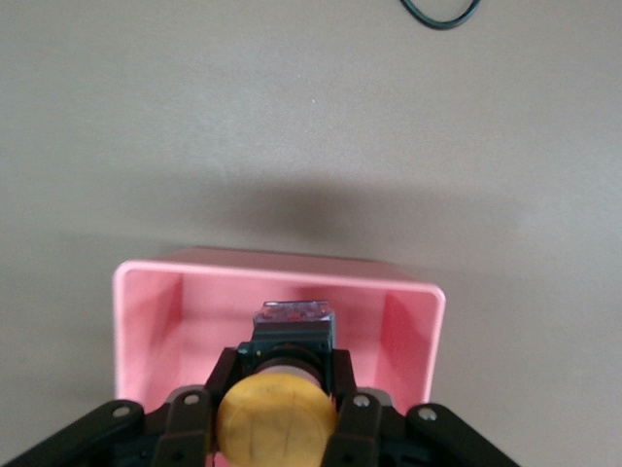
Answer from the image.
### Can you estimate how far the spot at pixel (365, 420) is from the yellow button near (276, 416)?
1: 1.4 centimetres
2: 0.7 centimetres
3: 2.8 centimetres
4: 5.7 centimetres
3: 2.8 centimetres

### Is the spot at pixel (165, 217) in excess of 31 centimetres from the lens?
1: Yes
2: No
2: No

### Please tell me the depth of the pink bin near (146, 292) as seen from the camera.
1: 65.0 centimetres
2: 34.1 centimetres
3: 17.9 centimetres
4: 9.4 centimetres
3: 17.9 centimetres

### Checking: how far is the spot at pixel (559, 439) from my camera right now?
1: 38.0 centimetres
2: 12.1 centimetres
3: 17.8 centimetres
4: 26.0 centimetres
4: 26.0 centimetres

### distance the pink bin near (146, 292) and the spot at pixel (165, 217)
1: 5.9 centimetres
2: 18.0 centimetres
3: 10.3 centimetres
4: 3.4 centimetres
1: 5.9 centimetres

